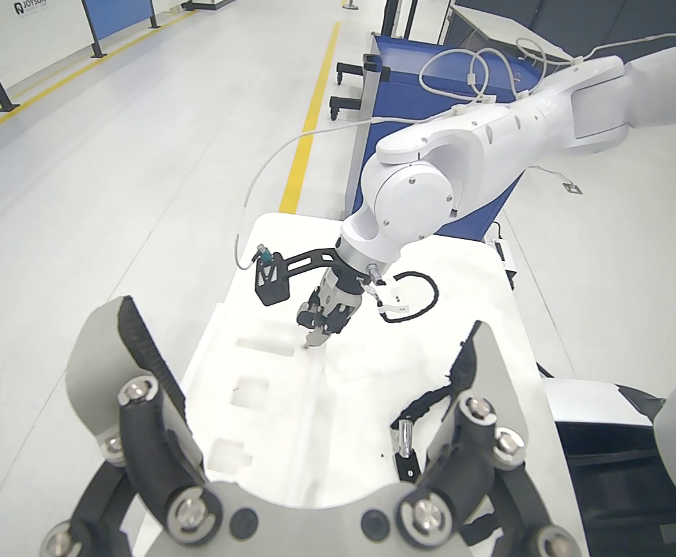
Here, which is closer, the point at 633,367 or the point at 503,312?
the point at 503,312

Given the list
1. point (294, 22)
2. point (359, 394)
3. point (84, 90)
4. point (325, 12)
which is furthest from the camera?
point (325, 12)

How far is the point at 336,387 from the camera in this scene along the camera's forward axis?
0.50 m

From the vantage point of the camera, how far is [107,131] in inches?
85.89

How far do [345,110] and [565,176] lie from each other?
6.205 feet

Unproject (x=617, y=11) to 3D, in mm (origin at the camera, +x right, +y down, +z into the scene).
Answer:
(2933, -2808, 3260)

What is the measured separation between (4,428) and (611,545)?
172.8cm

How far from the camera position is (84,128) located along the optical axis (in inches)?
86.19

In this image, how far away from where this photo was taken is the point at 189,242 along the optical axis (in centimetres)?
151.7

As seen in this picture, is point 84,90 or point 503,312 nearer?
point 503,312

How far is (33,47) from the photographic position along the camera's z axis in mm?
2520

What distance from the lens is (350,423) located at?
17.94 inches

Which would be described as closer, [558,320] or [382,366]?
[382,366]

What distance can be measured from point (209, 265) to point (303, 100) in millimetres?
2148

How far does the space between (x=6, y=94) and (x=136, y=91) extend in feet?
3.48

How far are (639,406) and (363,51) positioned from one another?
15.323 feet

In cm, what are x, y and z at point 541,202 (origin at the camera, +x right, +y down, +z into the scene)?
(144.8, -53.9, 231.5)

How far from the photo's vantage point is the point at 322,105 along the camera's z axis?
2.88m

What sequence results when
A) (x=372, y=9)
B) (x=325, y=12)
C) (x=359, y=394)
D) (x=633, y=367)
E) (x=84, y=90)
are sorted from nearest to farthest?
(x=359, y=394), (x=633, y=367), (x=84, y=90), (x=325, y=12), (x=372, y=9)

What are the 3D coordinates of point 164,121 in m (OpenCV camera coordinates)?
(-1.345, -1.229, 2.364)

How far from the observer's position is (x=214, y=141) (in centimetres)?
223.1

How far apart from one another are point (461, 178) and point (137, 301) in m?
1.36

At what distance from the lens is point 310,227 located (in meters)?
0.76
